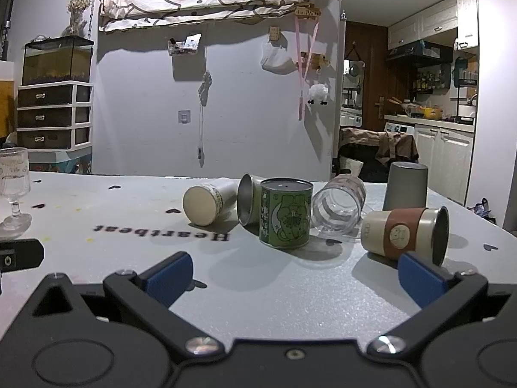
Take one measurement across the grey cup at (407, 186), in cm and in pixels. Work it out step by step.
Real size ≈ 6.3 cm
Edges: (386, 185), (427, 188)
Size in pixels = √((427 - 386)² + (188 - 185)²) = 41 px
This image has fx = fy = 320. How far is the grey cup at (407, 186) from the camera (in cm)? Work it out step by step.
Depth = focal length · real size / size in pixels = 320 · 6.3 / 41 = 49.2 cm
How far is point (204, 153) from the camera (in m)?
1.35
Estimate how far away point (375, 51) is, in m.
3.37
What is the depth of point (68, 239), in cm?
36.6
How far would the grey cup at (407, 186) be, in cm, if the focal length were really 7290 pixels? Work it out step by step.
Depth = focal length · real size / size in pixels = 7290 · 6.3 / 41 = 1120.2 cm
